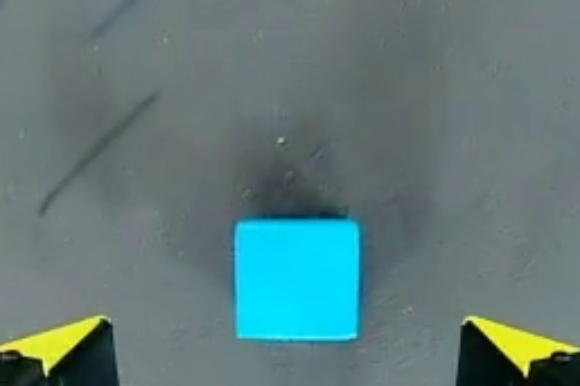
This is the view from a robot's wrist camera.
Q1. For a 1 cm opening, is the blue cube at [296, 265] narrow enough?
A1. no

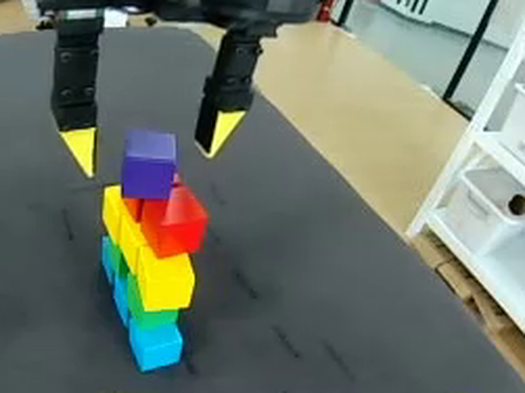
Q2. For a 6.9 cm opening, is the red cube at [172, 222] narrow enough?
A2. yes

